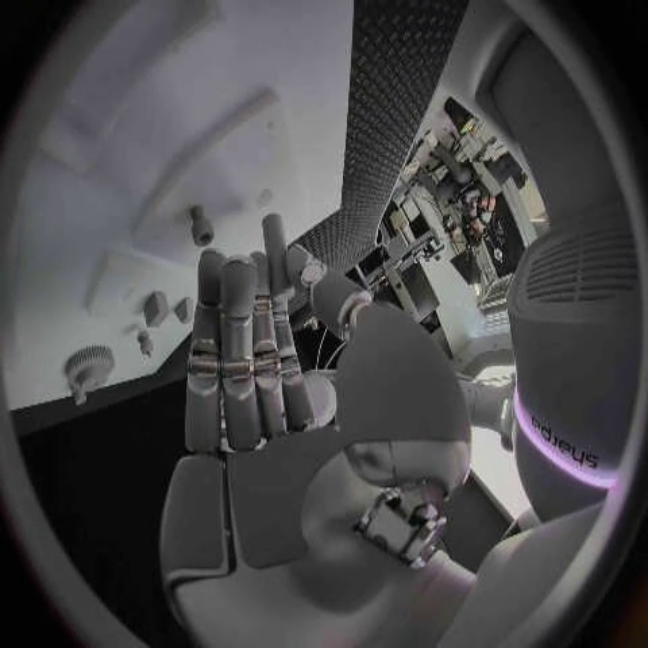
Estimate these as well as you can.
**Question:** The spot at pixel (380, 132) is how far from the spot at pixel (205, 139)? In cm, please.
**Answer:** roughly 15.8 cm

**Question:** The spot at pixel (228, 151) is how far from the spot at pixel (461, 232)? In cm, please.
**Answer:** roughly 297.1 cm

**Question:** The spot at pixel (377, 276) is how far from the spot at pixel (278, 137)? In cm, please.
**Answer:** roughly 117.2 cm

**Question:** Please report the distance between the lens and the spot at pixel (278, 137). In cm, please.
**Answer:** roughly 9.0 cm

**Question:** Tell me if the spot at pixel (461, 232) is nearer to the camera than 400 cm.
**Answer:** yes

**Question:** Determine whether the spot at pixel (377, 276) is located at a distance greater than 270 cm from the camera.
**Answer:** no

